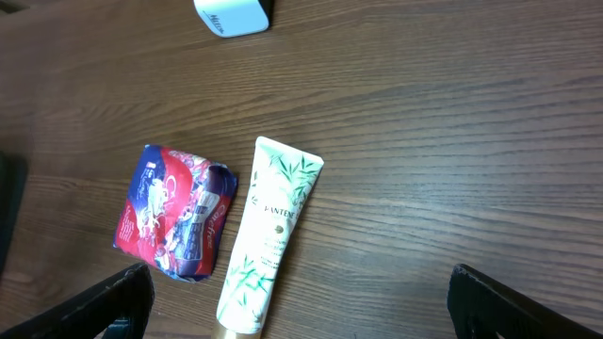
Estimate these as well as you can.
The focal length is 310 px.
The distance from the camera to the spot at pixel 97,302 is 7 centimeters.
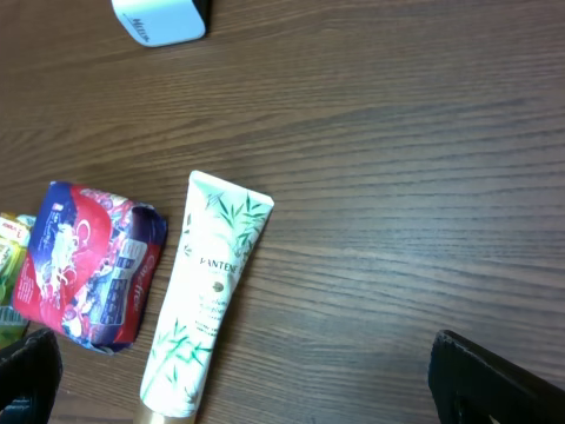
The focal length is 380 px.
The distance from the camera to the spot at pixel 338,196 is 32 centimeters.
